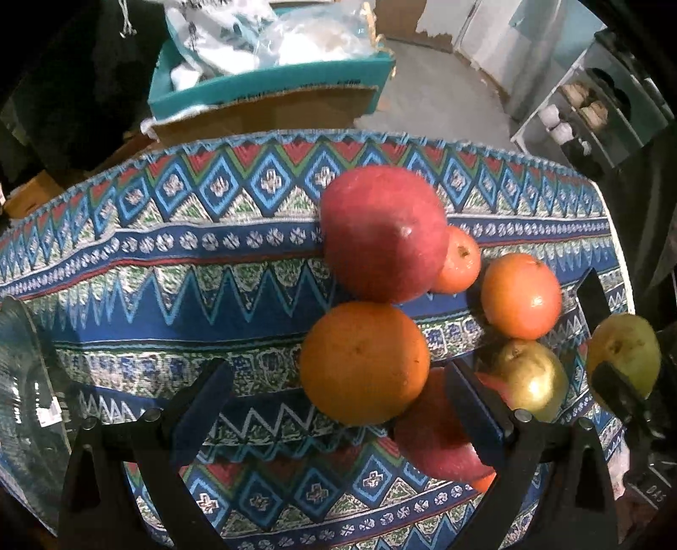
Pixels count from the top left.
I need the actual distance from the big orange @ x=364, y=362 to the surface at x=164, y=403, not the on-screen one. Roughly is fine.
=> 11 centimeters
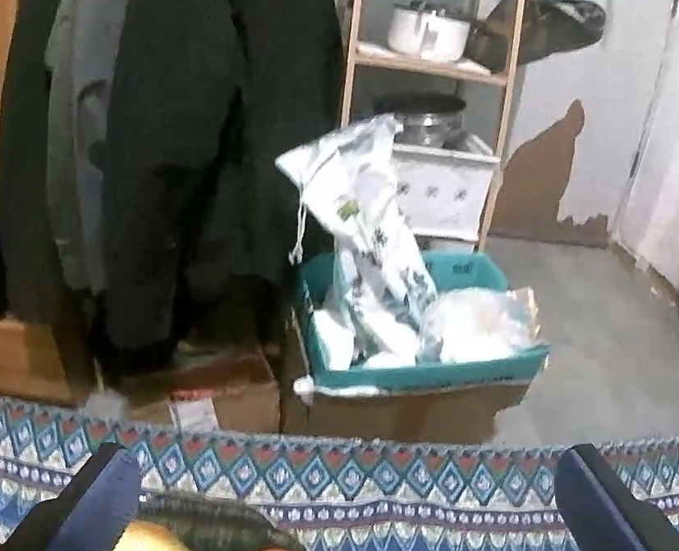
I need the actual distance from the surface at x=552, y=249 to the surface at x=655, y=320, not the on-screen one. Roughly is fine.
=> 51 centimeters
